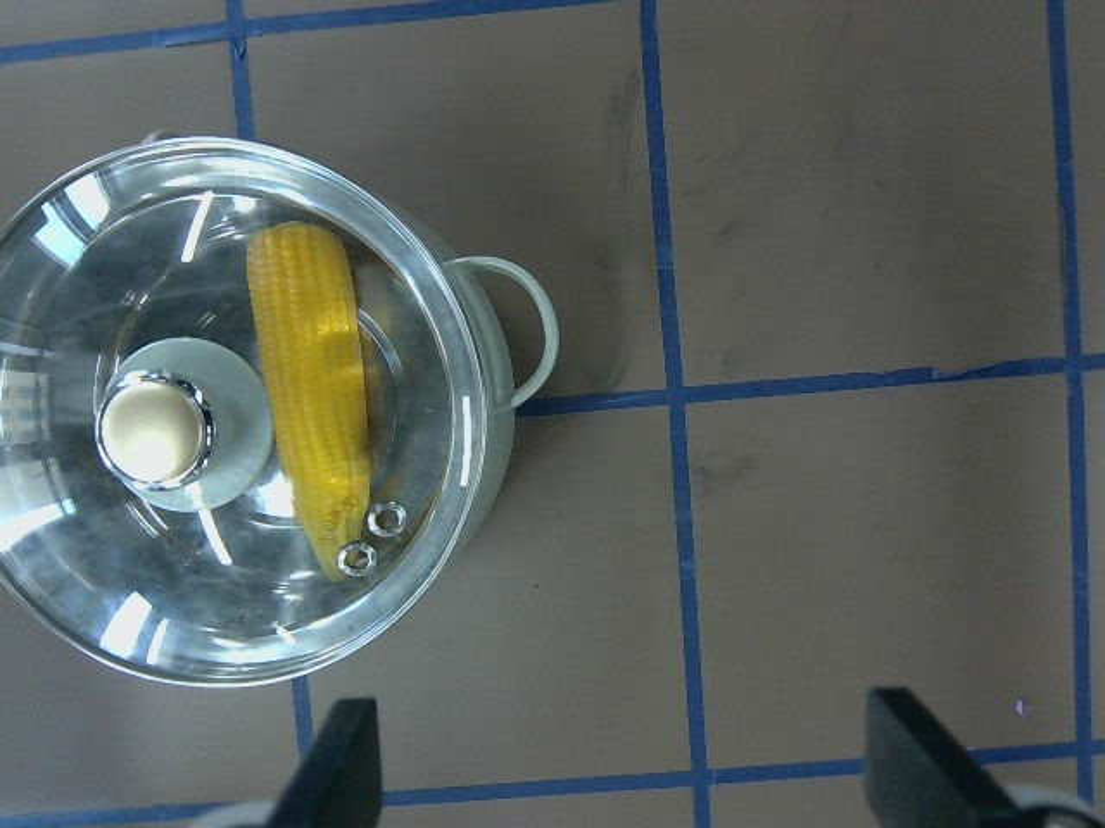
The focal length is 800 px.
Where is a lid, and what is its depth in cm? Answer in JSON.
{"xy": [121, 589], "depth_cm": 37.6}
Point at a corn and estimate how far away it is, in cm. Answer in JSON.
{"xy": [313, 388], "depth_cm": 38.9}
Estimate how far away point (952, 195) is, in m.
0.468
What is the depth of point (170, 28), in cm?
47.2
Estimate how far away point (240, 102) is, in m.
0.474
